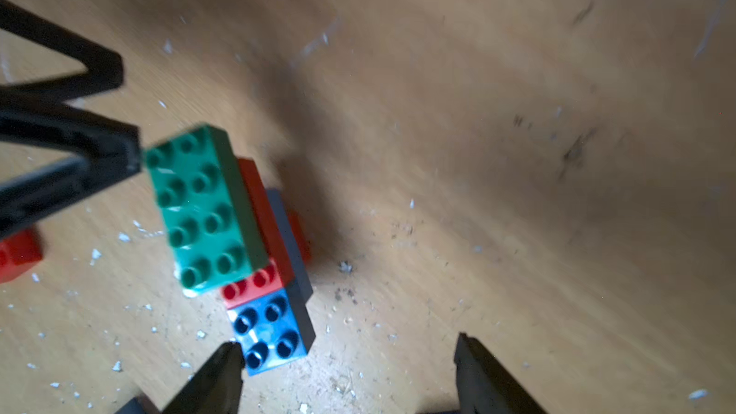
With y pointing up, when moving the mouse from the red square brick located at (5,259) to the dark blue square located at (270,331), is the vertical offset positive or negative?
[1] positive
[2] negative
[2] negative
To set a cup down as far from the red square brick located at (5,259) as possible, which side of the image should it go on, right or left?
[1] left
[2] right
[2] right
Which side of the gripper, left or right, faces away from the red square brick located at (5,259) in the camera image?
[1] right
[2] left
[1] right
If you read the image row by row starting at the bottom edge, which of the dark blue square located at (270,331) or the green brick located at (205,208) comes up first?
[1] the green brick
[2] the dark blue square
[2] the dark blue square
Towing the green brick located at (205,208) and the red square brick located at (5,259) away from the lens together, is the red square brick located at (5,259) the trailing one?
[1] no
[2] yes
[1] no
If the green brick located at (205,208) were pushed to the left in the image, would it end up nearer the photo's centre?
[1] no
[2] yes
[1] no
